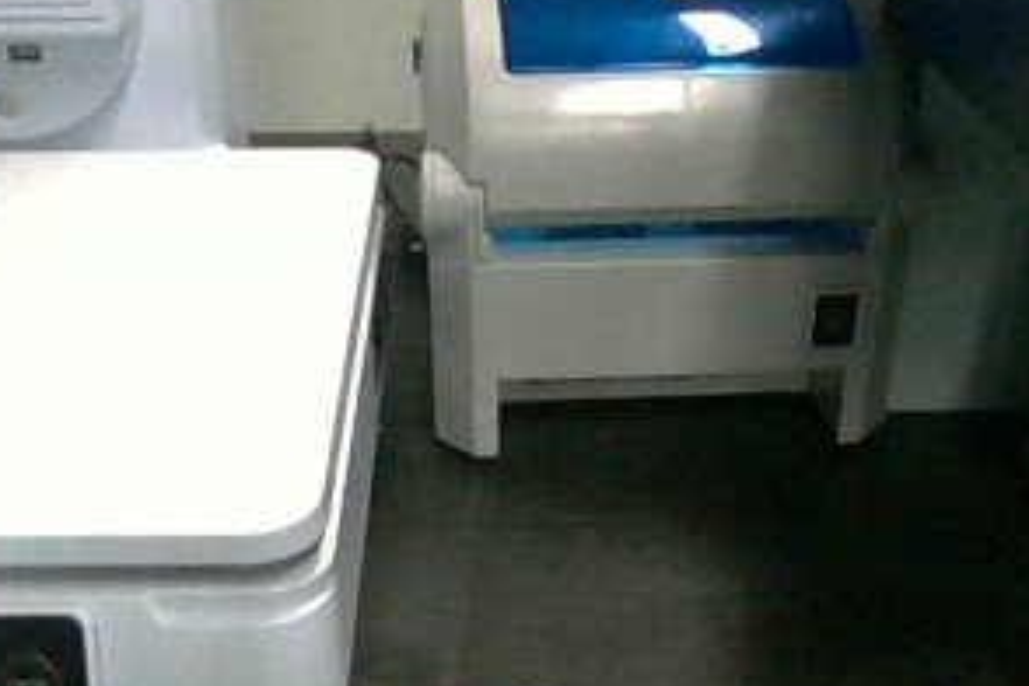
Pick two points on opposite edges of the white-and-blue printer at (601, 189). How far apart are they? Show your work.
Actual size: about 17.8 cm
Endpoints: (417, 195), (928, 180)
Apparent size = sqrt((928 - 417)^2 + (195 - 180)^2) = 511 px
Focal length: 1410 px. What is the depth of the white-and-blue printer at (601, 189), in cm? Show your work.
Distance from the camera = focal length * actual size / apparent size = 1410 * 17.8 / 511 = 49.1 cm
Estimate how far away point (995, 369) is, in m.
0.543
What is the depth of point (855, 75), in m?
0.476
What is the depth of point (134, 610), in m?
0.355
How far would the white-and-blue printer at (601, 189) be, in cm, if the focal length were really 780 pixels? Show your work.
Distance from the camera = focal length * actual size / apparent size = 780 * 17.8 / 511 = 27.2 cm
